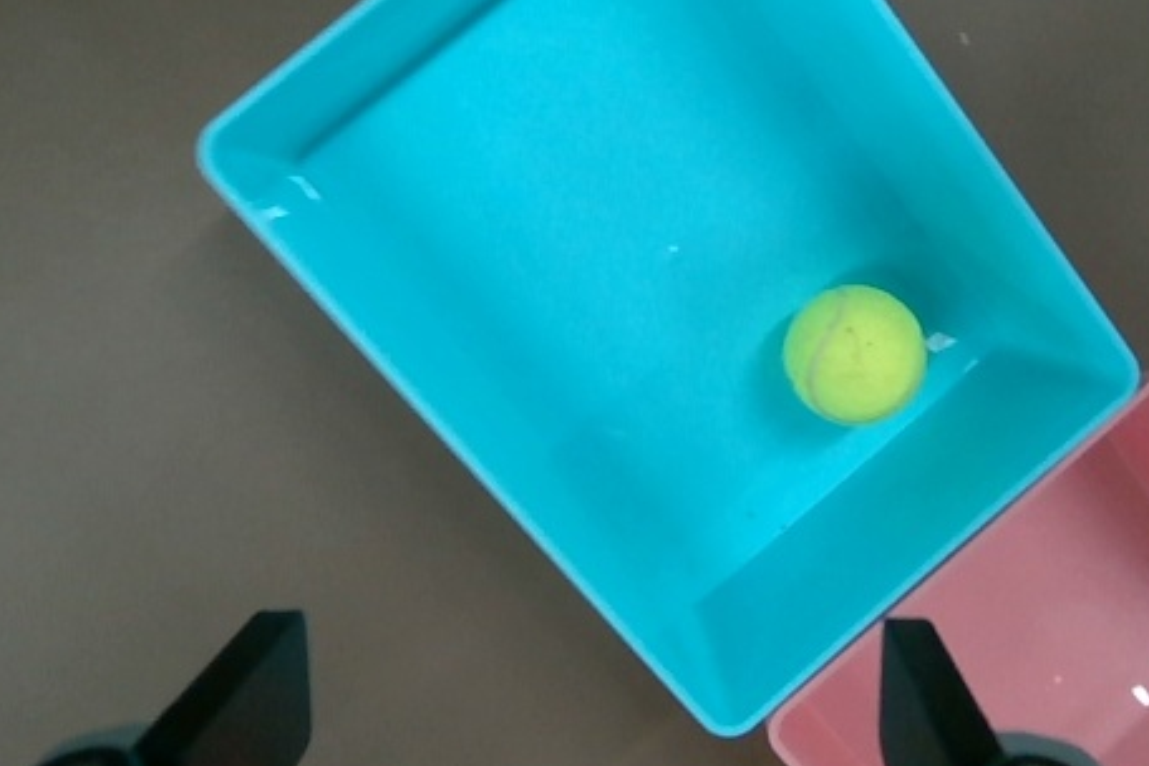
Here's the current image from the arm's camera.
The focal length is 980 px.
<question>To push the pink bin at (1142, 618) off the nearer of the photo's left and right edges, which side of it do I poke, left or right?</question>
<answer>left</answer>
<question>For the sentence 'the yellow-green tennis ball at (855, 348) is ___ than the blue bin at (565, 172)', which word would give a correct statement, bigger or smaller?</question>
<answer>smaller</answer>
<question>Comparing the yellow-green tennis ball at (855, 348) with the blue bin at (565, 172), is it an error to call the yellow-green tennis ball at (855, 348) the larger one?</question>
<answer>yes</answer>
